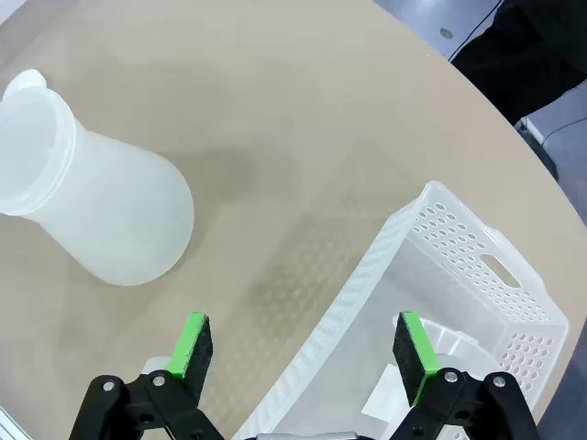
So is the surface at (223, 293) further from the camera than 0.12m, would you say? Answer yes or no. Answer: Yes.
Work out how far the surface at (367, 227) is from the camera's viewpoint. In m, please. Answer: I'd estimate 0.280m.
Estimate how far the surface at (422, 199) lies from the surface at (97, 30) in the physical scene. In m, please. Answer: About 0.345m apart.
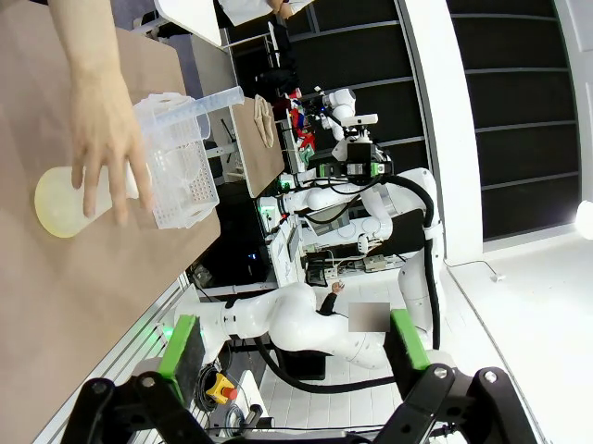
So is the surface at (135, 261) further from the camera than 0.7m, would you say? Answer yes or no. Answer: No.
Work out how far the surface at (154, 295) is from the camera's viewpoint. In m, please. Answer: I'd estimate 0.623m.
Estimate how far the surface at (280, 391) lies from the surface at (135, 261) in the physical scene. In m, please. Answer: About 3.037m apart.
